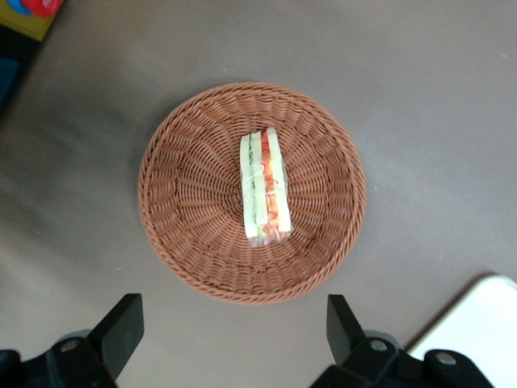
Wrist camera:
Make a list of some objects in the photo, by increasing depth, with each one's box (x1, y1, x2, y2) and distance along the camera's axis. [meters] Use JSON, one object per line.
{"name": "wrapped sandwich", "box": [240, 128, 292, 247], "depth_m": 0.338}
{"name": "brown wicker basket", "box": [138, 82, 366, 304], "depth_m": 0.448}
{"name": "white rectangular object", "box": [408, 276, 517, 388], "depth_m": 0.490}

